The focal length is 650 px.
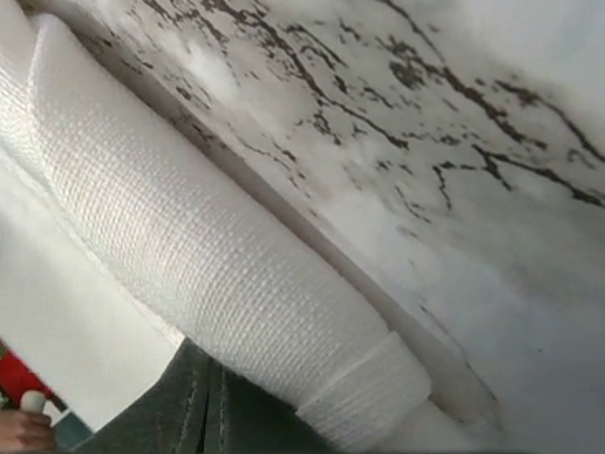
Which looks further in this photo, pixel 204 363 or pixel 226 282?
pixel 204 363

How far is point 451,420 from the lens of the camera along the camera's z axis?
98 millimetres

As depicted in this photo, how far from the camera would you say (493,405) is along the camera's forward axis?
0.088m

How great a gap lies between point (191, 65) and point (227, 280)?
30 millimetres

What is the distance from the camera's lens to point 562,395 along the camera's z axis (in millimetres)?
75

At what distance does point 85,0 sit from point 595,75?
8.0 cm

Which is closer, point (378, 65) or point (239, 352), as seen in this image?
point (378, 65)

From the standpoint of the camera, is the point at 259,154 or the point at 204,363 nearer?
the point at 259,154

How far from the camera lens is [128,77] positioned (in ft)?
0.354

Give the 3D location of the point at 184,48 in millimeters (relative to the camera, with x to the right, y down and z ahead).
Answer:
(-16, -24, 88)

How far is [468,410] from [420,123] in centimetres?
4.9

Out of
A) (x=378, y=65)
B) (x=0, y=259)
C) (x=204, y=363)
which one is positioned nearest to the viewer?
(x=378, y=65)

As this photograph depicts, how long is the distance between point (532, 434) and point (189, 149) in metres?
0.063

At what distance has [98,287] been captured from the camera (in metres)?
0.191

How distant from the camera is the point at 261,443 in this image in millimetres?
81

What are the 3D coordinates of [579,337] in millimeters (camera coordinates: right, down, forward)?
(27, 11, 67)

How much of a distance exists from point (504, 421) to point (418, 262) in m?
0.027

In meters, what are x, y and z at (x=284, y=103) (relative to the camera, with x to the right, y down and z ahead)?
(-0.002, -0.015, 0.079)

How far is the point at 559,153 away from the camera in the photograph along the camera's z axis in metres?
0.055

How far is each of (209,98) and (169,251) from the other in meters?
0.022

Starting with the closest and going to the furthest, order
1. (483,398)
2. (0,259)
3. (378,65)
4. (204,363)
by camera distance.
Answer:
(378,65)
(483,398)
(204,363)
(0,259)

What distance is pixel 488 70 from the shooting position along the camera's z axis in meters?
0.055

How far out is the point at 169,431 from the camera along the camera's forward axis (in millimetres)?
85
